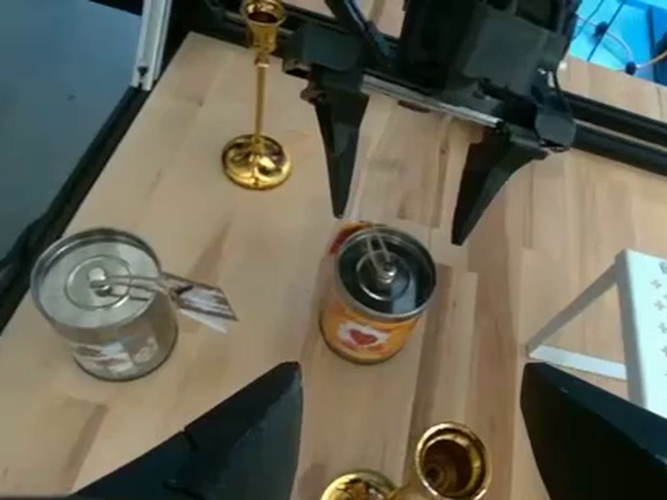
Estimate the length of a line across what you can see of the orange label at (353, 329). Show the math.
Actual size: about 6.8 cm
Edges: (320, 321), (403, 343)
Size in pixels = sqrt((403 - 320)^2 + (343 - 321)^2) = 86 px
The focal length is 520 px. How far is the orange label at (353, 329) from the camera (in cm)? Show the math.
Depth = focal length * actual size / size in pixels = 520 * 6.8 / 86 = 41.1 cm
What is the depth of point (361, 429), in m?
0.408
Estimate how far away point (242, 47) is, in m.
0.593
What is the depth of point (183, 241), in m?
0.456
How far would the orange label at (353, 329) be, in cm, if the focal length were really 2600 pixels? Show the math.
Depth = focal length * actual size / size in pixels = 2600 * 6.8 / 86 = 205.6 cm
